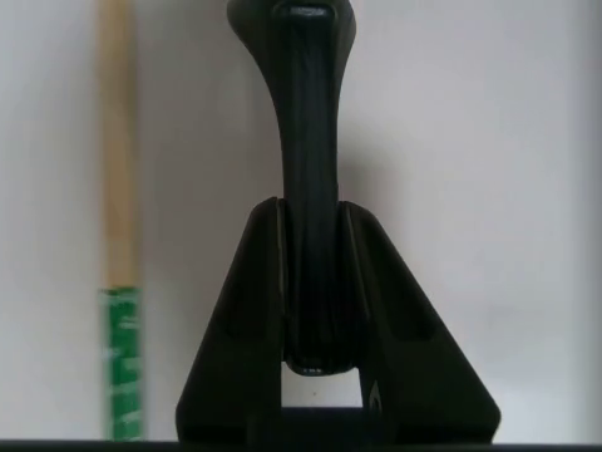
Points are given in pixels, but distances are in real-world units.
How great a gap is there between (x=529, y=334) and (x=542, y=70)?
0.377 feet

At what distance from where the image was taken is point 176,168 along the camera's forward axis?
17.1 cm

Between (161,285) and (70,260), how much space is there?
0.135ft

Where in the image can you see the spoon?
[306, 150]

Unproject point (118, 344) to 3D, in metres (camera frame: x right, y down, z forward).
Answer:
(-0.080, 0.052, 0.175)

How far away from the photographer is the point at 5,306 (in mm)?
171

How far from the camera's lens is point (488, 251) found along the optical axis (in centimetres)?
18.7

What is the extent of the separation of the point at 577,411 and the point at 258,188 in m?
0.173

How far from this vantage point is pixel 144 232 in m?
0.176

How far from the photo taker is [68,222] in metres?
0.171

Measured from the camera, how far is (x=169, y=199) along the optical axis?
0.174 meters

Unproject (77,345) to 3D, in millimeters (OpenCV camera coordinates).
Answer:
(-100, 53, 175)

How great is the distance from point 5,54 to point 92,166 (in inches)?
2.11

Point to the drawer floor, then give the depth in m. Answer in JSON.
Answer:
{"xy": [484, 188], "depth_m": 0.182}

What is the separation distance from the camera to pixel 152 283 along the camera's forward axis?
0.582 ft

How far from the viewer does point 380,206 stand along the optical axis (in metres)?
0.178
